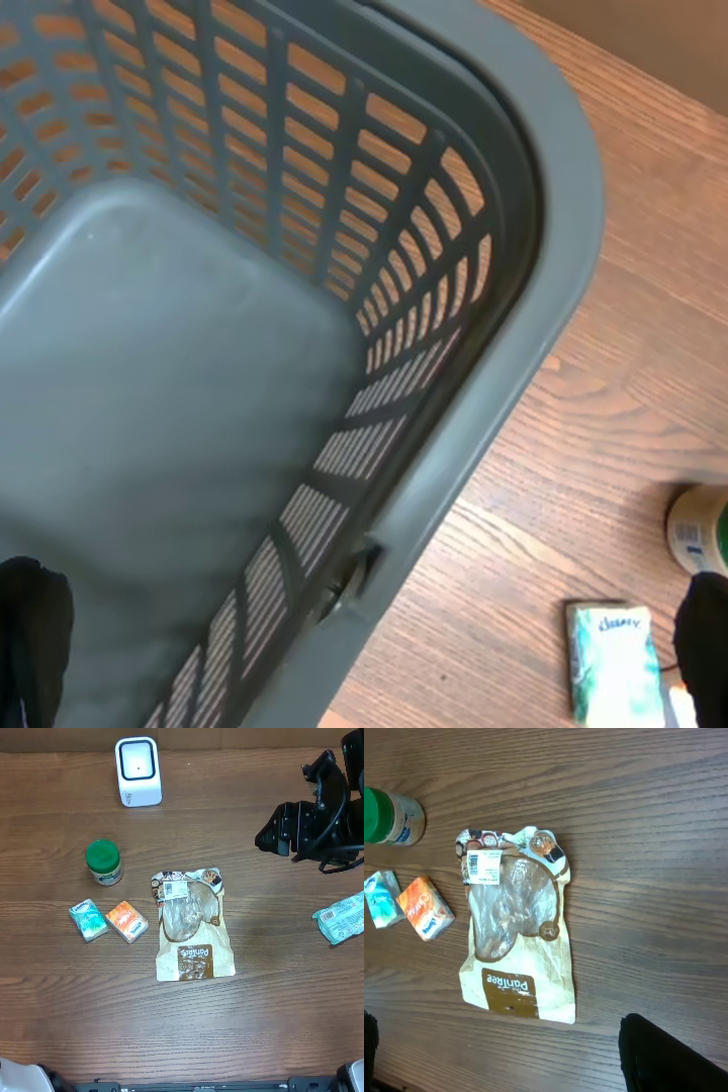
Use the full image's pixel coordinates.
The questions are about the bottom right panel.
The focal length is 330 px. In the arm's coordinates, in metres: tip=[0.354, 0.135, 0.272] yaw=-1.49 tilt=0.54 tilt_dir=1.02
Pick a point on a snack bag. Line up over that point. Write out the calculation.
Snack bag: at (518, 930)
Going straight down, the gripper lands at: (623, 914)
Error right in the picture ≈ -0.108 m
Error up in the picture ≈ -0.022 m
Picture right, in the arm's axes = (cos(yaw), sin(yaw)) = (cos(-1.49), sin(-1.49)) = (0.081, -0.997)
Picture up, in the arm's axes = (-sin(yaw), cos(yaw)) = (0.997, 0.081)
Move = error right × picture right + error up × picture up = -0.108 × (0.081, -0.997) + (-0.022) × (0.997, 0.081) = (-0.031, 0.106) m
Goal = tip + move = (0.354, 0.135) + (-0.031, 0.106) = (0.323, 0.241) m
Distance to move = √((-0.031)² + 0.106²) = 0.110 m
Already lined up (within 0.02 m)? 0.110 ≥ 0.02, so no
